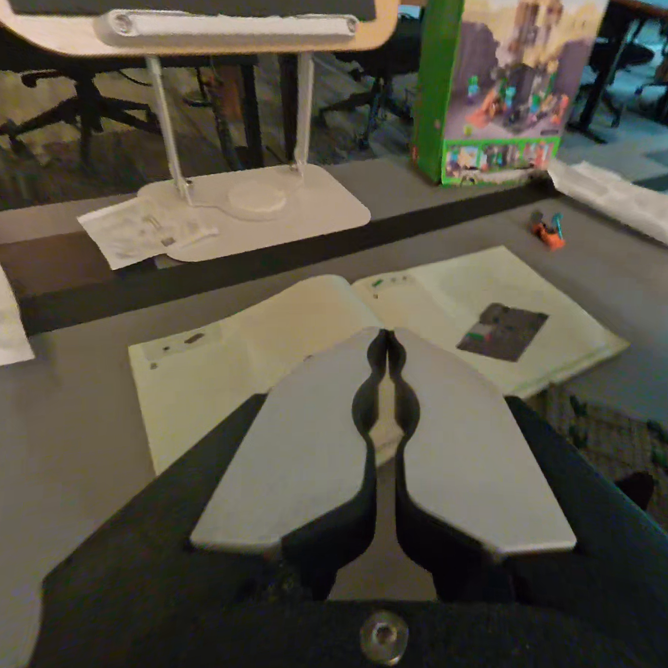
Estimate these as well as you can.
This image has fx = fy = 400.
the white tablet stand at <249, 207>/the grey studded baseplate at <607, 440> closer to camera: grey studded baseplate
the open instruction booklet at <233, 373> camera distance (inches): 12.3
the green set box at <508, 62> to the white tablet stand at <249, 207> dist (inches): 13.8
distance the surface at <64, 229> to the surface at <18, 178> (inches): 76.0
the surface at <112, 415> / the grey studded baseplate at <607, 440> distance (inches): 13.7
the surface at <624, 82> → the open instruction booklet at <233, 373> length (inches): 200.9
